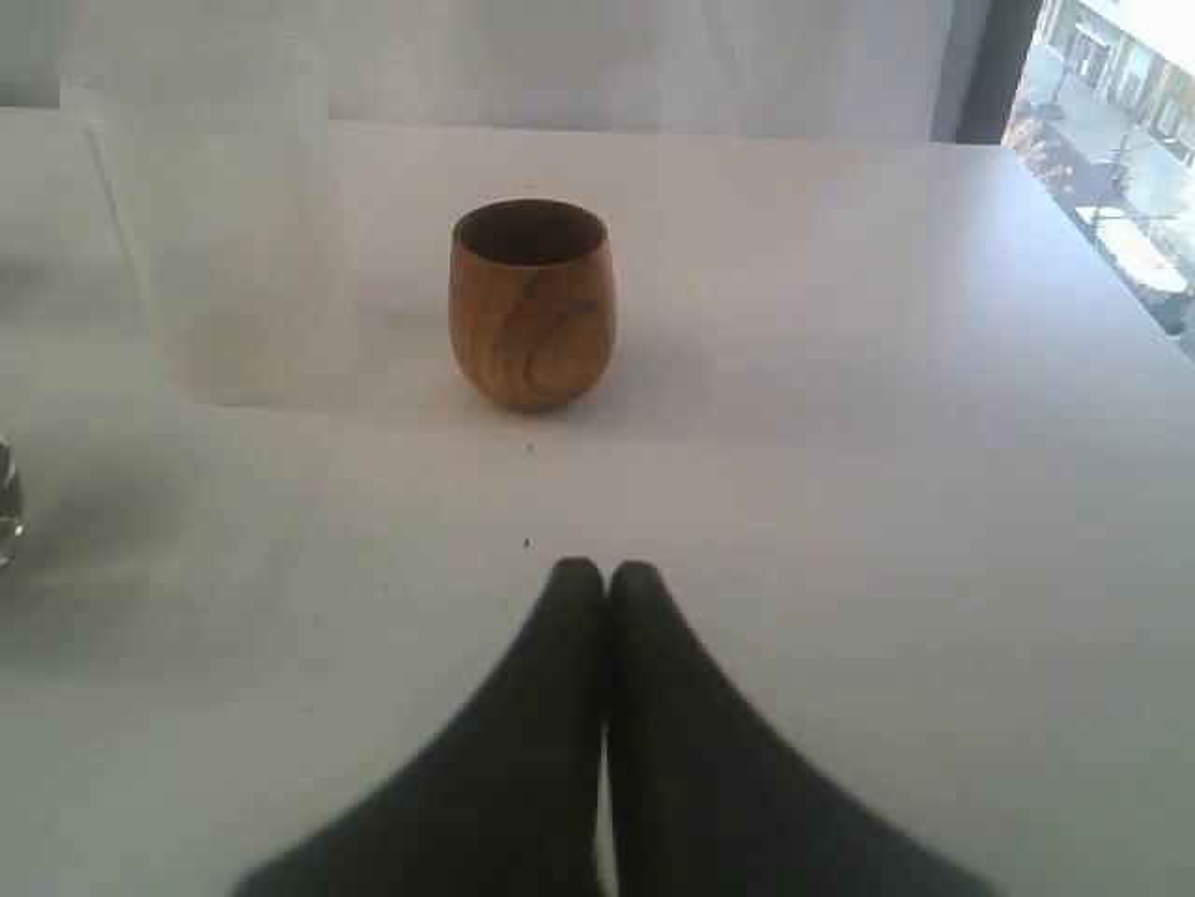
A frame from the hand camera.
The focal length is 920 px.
The wooden cup at pixel (533, 271) doesn't move. Which way, right or left, does the frosted cup at pixel (210, 131) need to travel in the image to reach it?
(A) right
(B) left
A
Is the width of the wooden cup at pixel (533, 271) shorter than 0.1 m?
(A) Yes
(B) No
A
To drag the frosted cup at pixel (210, 131) across to the wooden cup at pixel (533, 271), does it go up or down in the image?
(A) up
(B) down
B
